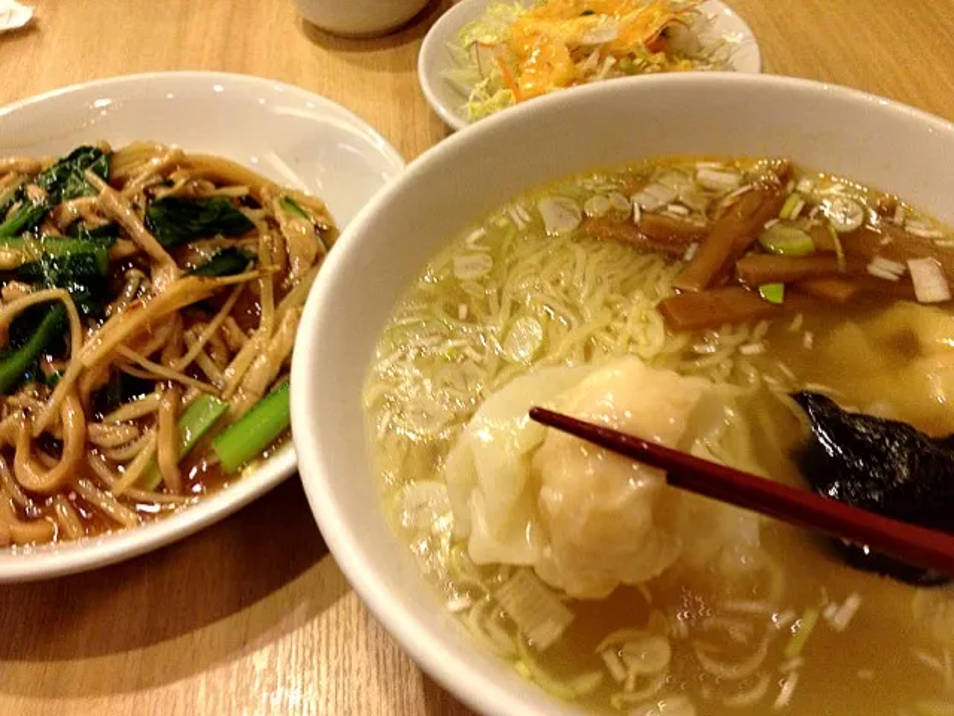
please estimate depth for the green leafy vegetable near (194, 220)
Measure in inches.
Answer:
17.7
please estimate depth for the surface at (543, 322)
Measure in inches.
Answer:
14.0
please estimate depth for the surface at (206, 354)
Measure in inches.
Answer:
16.9
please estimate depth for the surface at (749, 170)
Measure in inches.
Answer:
14.9
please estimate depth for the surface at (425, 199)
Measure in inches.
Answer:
13.5
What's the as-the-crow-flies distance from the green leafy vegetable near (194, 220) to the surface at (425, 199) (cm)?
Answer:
14.4
